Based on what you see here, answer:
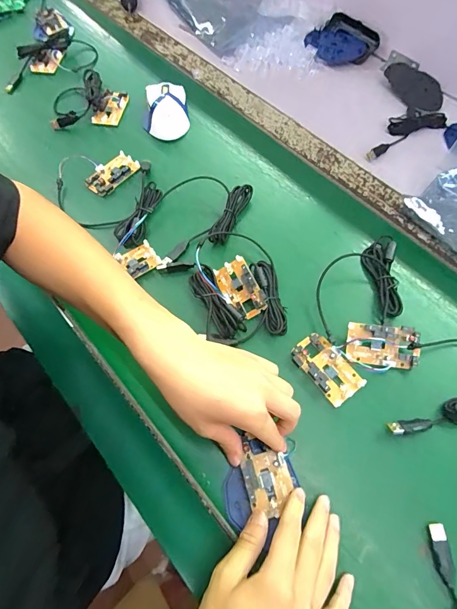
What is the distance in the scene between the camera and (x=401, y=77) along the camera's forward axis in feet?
2.031

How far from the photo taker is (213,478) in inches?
14.25

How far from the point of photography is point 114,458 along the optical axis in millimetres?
369

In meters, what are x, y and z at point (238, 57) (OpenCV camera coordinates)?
(0.020, -0.465, 0.669)

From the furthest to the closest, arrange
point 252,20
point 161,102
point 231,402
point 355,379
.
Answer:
point 252,20, point 161,102, point 355,379, point 231,402

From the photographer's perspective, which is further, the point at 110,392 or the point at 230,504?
the point at 110,392

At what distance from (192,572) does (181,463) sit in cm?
9.2

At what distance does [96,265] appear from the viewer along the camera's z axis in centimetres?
33.6

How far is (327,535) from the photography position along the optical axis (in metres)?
0.318

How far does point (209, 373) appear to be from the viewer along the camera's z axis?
30.5cm

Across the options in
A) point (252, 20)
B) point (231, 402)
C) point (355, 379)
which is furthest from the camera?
point (252, 20)

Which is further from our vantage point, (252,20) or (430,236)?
(252,20)

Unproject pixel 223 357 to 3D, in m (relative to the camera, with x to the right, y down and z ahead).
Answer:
(-0.004, 0.048, 0.322)

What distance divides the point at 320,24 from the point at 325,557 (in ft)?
2.782

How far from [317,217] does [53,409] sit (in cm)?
44.8

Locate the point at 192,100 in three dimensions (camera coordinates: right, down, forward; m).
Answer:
(-0.063, -0.362, 0.630)

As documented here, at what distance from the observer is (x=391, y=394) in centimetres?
39.1

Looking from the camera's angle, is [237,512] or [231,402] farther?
[237,512]

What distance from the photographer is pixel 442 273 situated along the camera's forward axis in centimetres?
45.8

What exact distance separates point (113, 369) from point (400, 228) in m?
0.419

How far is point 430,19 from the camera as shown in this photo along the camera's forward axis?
2.589 ft

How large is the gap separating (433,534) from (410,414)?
10.9cm

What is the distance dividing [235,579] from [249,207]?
427 millimetres
